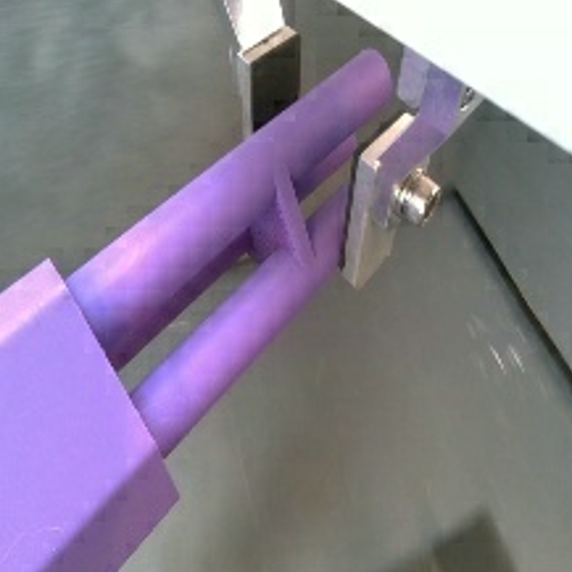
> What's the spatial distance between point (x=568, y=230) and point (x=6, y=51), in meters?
I'd say 0.436 meters.
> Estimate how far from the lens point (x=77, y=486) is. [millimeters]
It's roughly 80 millimeters from the lens.
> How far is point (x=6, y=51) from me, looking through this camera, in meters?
Its depth is about 0.295 meters.
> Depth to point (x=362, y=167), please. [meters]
0.111 meters or so.
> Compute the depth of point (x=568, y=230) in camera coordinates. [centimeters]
Roughly 32.5 centimeters from the viewpoint.
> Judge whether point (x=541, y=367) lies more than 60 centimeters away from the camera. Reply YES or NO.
NO
